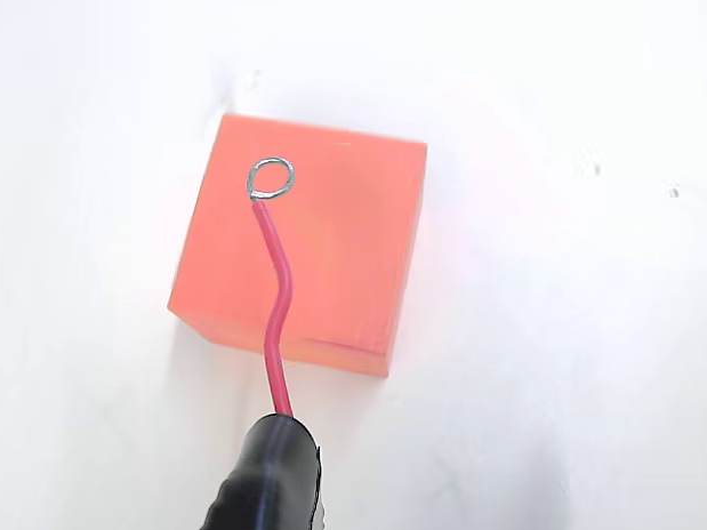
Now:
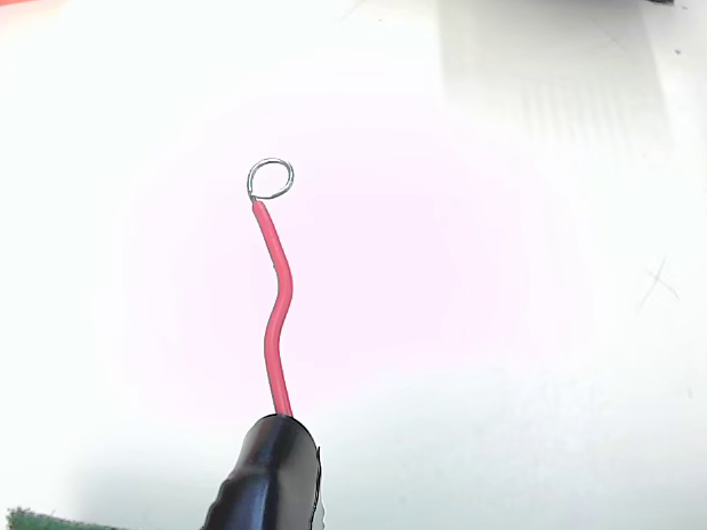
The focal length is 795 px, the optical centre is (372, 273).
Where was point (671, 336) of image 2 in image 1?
out of view
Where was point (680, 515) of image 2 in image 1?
out of view
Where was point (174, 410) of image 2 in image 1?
out of view
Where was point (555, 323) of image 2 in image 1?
out of view
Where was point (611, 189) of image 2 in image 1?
out of view
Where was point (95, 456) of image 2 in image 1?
out of view
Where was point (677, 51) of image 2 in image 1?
out of view
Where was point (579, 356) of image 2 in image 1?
out of view
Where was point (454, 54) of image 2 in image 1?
out of view
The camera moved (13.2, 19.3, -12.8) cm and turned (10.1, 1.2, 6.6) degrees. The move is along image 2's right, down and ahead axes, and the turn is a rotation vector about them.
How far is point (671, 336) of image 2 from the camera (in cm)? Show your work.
Match in image 1: out of view, so can't triangulate
Estimated depth: about 20.5 cm
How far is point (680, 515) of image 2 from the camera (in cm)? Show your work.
Match in image 1: out of view, so can't triangulate
Estimated depth: about 18.3 cm
